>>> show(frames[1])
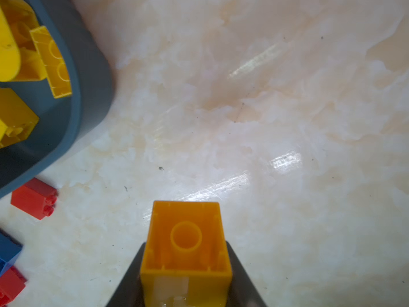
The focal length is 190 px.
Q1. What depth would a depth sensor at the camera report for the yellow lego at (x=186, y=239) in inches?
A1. Its depth is about 3.1 inches.

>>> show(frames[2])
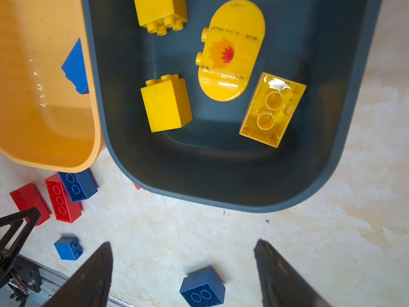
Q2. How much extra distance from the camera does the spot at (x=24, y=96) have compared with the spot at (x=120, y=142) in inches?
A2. Estimated 2.2 inches.

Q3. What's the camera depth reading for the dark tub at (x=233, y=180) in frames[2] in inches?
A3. 6.5 inches, roughly.

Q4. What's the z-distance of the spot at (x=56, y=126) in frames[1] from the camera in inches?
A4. I'd say 6.8 inches.

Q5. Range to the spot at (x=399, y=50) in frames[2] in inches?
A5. It's 5.8 inches away.

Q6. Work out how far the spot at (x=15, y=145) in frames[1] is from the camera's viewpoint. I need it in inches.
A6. The camera is 7.0 inches from the spot at (x=15, y=145) in frames[1].

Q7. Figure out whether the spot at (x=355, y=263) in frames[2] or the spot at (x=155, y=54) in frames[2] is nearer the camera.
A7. The spot at (x=155, y=54) in frames[2] is nearer the lens.

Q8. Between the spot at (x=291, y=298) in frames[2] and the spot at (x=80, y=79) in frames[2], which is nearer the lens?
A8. The spot at (x=291, y=298) in frames[2], by the look of it.

